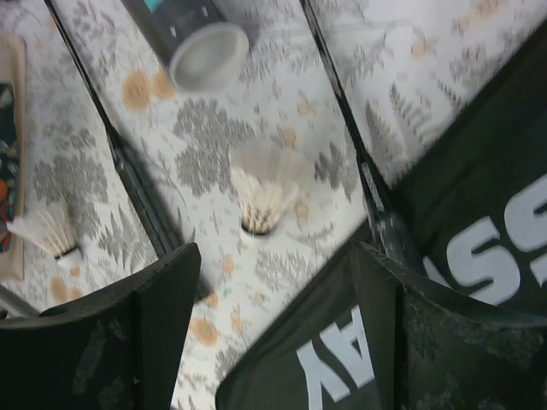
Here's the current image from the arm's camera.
If someone pokes the right side of the racquet grip near (385,222) from the camera's perspective, does it slide farther or closer with respect to the shuttlecock near (261,191)? Answer in JSON.

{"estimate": "closer"}

In the camera image, which way does the gripper travel when it goes straight from the racquet grip near (385,222) over to the shuttlecock near (261,191): right or left? Answer in JSON.

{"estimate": "left"}

